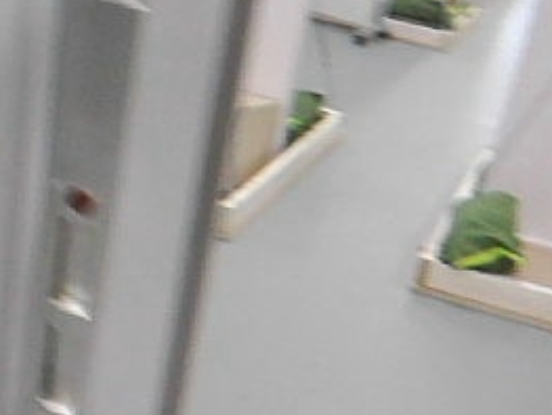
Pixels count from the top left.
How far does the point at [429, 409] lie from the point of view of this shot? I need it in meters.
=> 2.11 m
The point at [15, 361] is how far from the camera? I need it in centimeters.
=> 38 cm
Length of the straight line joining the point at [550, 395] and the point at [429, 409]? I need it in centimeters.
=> 32 cm
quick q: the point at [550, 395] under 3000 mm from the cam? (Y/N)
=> Y
